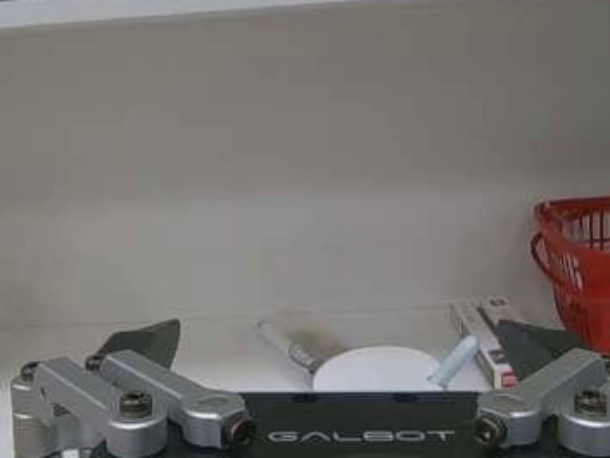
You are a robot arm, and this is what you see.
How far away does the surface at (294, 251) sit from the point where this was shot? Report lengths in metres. around 0.75 metres
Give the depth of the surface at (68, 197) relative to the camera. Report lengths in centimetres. around 74 centimetres
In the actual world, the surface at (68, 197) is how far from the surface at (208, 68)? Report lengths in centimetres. around 21 centimetres
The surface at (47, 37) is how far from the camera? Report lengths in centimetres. around 69 centimetres
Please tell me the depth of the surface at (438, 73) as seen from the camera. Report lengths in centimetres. around 69 centimetres
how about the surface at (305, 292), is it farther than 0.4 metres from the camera yes
